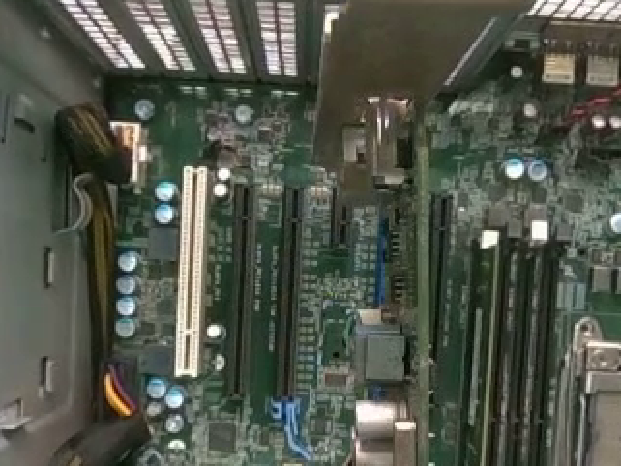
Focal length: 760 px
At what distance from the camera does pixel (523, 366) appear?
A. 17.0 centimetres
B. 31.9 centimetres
B
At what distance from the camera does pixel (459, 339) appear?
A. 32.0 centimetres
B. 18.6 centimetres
A
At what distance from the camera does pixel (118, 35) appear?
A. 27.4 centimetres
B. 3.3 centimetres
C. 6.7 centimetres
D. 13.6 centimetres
A
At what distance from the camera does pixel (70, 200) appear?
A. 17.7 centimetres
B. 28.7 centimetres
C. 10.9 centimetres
B
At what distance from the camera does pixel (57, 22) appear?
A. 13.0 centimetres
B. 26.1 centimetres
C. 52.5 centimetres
B
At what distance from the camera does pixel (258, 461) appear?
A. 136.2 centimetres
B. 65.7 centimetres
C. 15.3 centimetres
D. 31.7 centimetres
D
